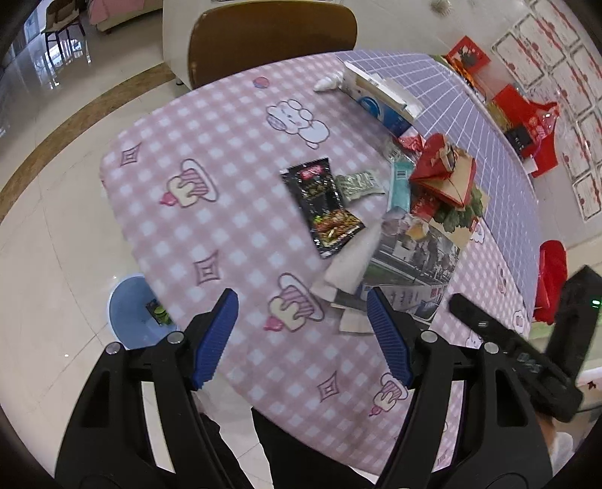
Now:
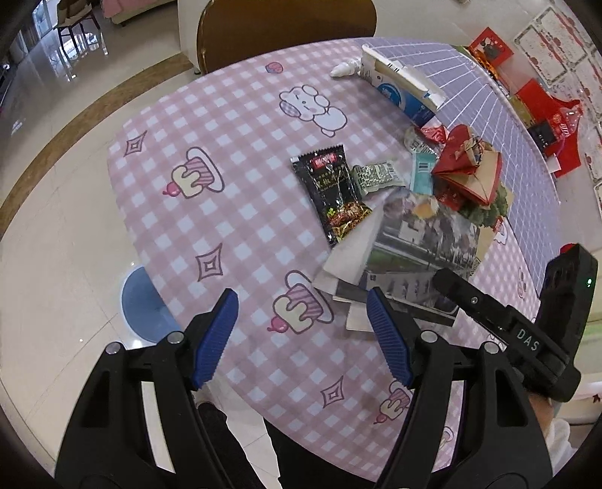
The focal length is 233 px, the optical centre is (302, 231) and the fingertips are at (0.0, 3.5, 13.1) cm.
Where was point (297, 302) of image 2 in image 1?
[290, 302]
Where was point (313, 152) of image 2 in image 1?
[301, 165]
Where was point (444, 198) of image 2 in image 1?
[422, 202]
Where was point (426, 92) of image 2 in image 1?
[403, 104]
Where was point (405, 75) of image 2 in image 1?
[384, 89]
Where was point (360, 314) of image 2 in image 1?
[354, 318]
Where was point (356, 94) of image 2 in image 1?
[338, 108]
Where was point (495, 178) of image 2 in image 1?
[469, 181]
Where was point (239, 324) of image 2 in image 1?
[238, 324]
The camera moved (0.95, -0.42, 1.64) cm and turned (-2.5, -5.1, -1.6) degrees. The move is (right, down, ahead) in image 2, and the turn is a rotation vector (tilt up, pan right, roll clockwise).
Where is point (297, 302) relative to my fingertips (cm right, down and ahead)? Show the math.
Match in image 1: (290, 302)
Lens distortion: small
Corrected for the turn = (290, 302) rotated by (2.5, 5.1, 1.6) degrees = (309, 291)
Disparity in x = 309 - 297 = 12 px
Pixels from centre = 309 - 302 = 7 px
Depth = (focal length * move right - pixels from centre * move ahead) / disparity = (233 * 0.95 - 7 * 1.64) / 12 = (221.35 - 11.48) / 12 = 209.87 / 12 = 17.5 cm
Right of the camera ~ -0.4 cm
Down from the camera ~ 5.5 cm
From the fingertips = (right, down, depth) - fingertips = (-0.4, 5.5, 17.5) - (0.0, 3.5, 13.1) = (-0.4, 2.0, 4.4) cm
Between the fingers? no
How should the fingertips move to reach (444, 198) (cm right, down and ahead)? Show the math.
Match in image 1: (422, 202)
Lens distortion: too large to triangulate
Depth ~ 22.6 cm
Right of the camera ~ 16.1 cm
Down from the camera ~ -3.7 cm
From the fingertips = (right, down, depth) - fingertips = (16.1, -3.7, 22.6) - (0.0, 3.5, 13.1) = (16.1, -7.2, 9.5) cm
Between the fingers? no
